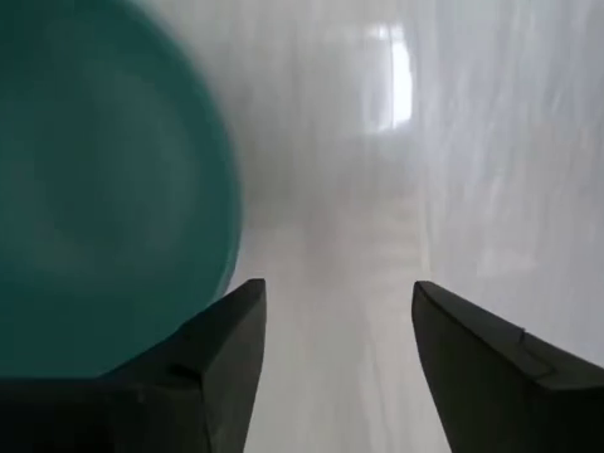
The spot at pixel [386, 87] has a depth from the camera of 7.8 in.
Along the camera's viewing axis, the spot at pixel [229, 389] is 2.8 in out.
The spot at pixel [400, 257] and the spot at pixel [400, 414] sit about 3.9 in from each other.
